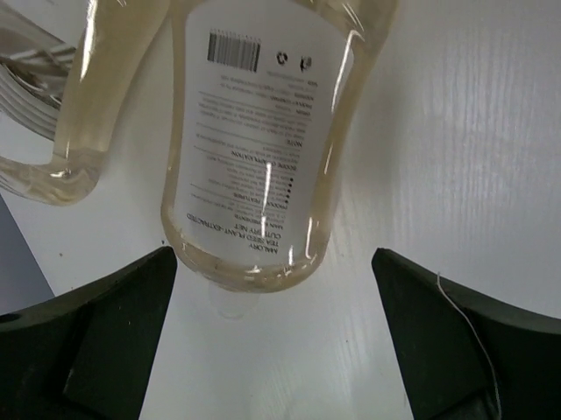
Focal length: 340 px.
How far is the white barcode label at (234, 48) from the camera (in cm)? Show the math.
Real size ~ 1.1 cm
Endpoints: (230, 65), (237, 36)
Apparent size = sqrt((237 - 230)**2 + (65 - 36)**2) = 30 px
Depth = focal length * real size / apparent size = 340 * 1.1 / 30 = 12.5 cm
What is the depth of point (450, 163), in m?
0.17
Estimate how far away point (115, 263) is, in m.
0.26
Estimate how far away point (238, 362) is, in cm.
27.2
